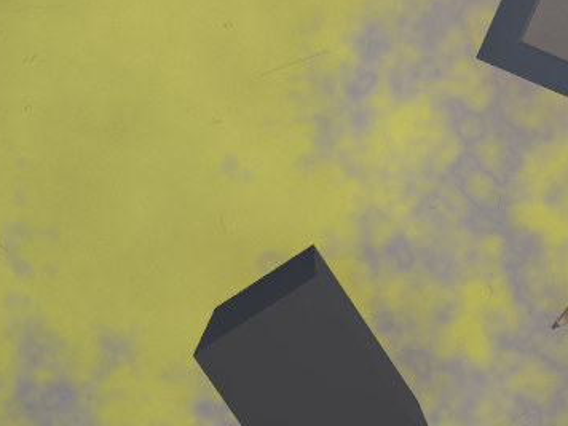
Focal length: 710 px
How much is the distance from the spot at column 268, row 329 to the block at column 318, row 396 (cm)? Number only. 2.6
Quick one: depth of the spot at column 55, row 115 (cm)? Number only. 26.4
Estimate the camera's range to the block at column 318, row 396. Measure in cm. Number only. 21.8
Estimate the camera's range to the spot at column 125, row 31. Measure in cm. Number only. 26.0
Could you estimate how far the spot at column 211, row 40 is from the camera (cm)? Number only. 25.9
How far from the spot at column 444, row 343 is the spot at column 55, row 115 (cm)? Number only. 16.9
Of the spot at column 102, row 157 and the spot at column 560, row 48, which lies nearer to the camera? spot at column 560, row 48
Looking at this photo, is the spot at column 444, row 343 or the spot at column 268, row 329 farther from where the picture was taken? spot at column 444, row 343
